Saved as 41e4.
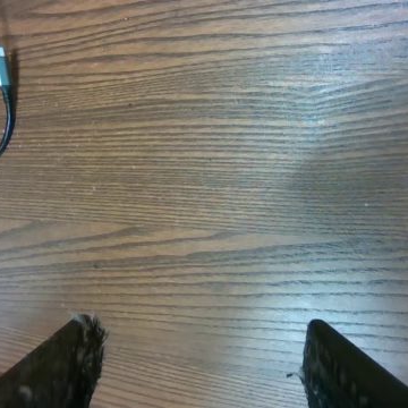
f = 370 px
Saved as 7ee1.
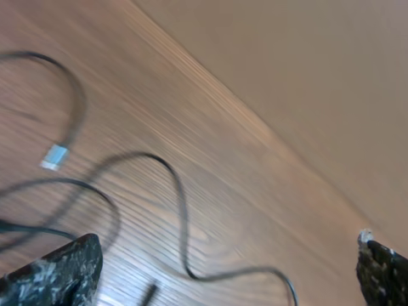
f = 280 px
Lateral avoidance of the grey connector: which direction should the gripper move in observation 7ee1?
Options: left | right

right

